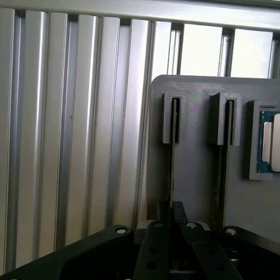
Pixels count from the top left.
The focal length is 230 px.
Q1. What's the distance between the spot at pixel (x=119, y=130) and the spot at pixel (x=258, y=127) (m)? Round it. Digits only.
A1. 0.10

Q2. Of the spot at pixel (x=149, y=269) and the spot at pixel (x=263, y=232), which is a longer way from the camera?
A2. spot at pixel (x=263, y=232)

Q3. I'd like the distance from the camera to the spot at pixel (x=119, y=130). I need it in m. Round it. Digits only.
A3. 0.18

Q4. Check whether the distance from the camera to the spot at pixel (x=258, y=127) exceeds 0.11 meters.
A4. yes

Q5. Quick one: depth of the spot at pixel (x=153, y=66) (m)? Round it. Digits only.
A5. 0.18

